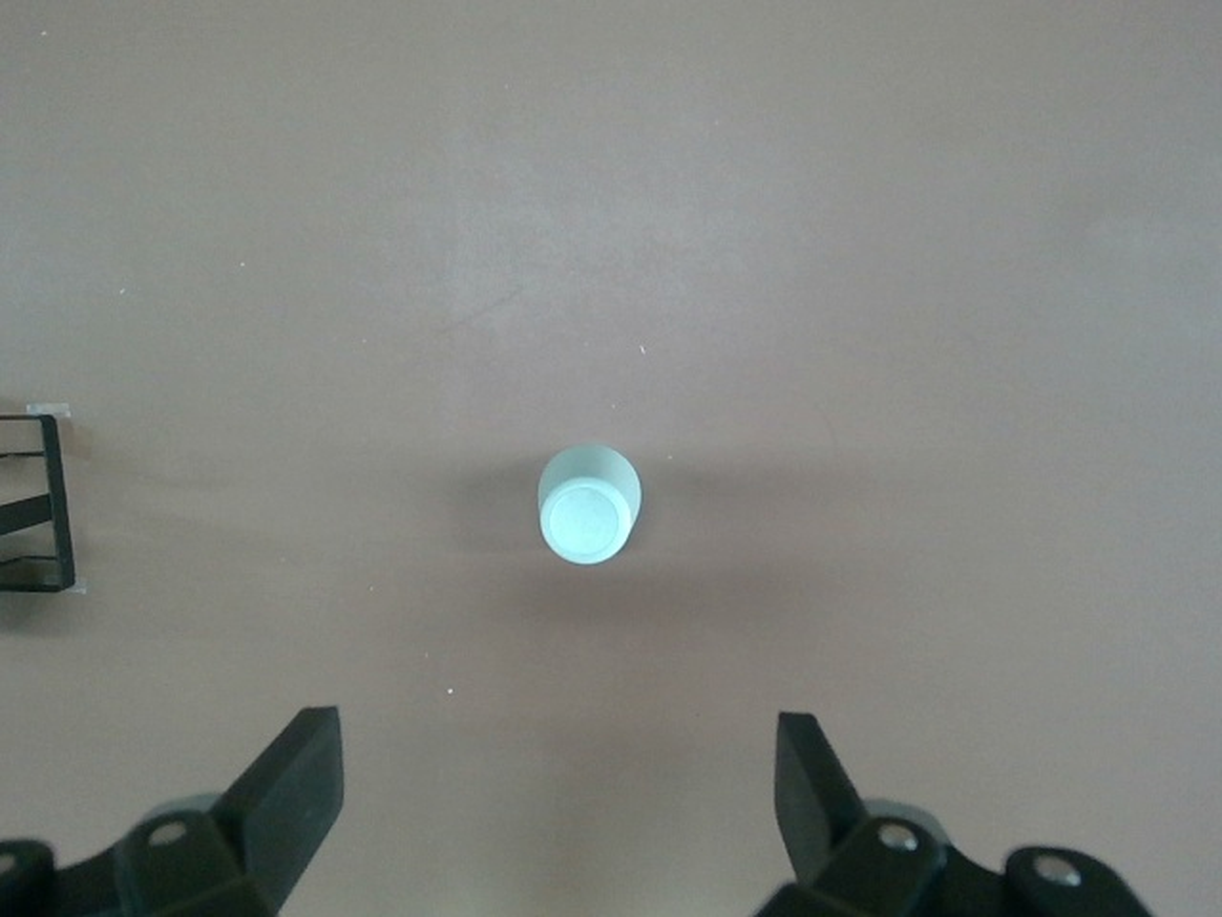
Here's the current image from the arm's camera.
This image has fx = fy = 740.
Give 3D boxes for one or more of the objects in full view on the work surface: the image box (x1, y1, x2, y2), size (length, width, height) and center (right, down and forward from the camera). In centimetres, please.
- light blue cup: [538, 443, 642, 565], [6.4, 6.2, 8.6], [-1.3, 2.7, 50.0] cm

